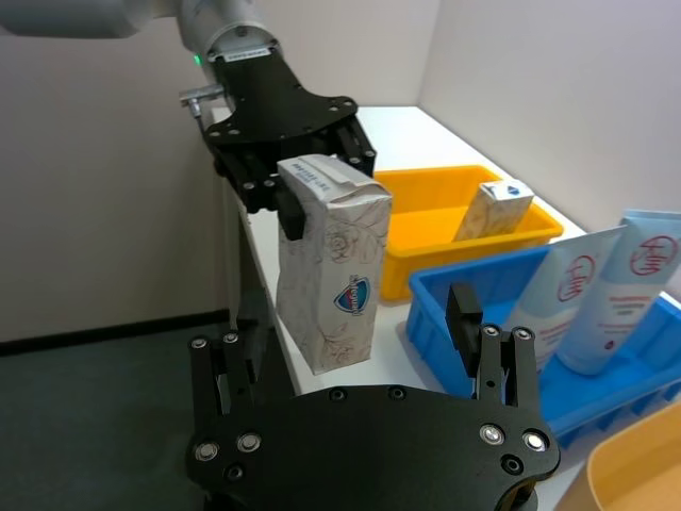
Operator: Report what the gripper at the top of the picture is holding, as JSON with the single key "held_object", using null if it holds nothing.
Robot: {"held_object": "white patterned box"}
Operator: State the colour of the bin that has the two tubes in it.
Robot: The bin with the two tubes is blue.
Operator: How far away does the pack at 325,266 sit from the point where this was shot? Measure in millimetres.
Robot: around 207 mm
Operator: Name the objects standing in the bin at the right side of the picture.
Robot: Two squeeze tubes
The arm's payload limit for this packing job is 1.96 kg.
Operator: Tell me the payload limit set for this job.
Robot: The payload limit is 1.96 kg.
